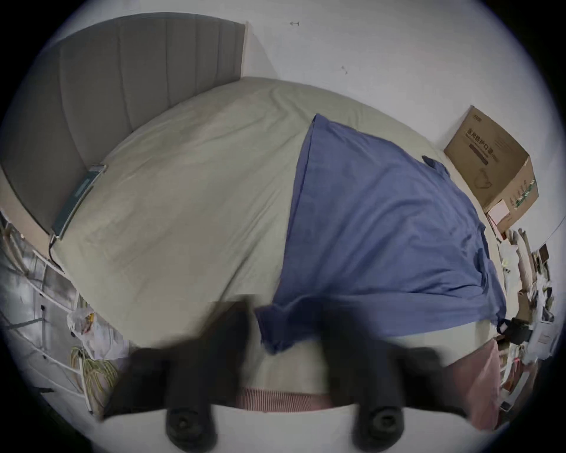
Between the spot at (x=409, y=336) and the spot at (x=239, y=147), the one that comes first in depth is the spot at (x=409, y=336).
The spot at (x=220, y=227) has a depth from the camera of 171 millimeters.
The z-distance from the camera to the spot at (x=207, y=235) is 164 millimeters.
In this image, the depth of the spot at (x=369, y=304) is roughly 145 millimeters.
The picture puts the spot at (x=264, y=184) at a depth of 214 millimeters.
